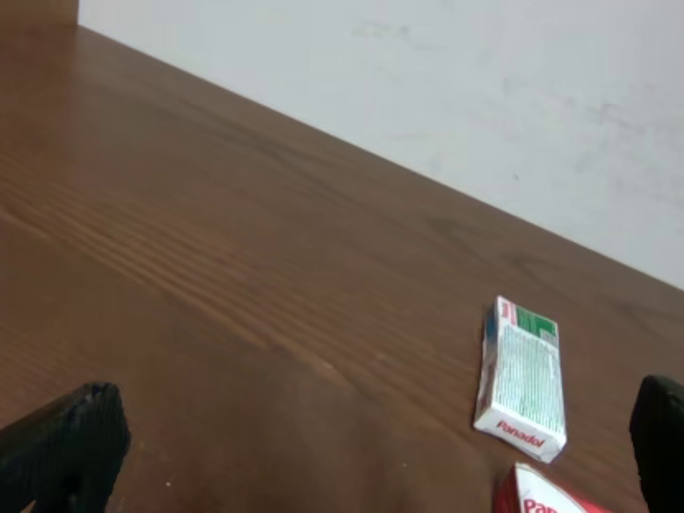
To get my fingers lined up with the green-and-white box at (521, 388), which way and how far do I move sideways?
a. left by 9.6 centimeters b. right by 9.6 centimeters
b. right by 9.6 centimeters
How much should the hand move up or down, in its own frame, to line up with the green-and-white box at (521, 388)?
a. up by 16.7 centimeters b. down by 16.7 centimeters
b. down by 16.7 centimeters
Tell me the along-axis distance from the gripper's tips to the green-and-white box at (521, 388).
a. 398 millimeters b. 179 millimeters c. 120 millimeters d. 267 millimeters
b. 179 millimeters
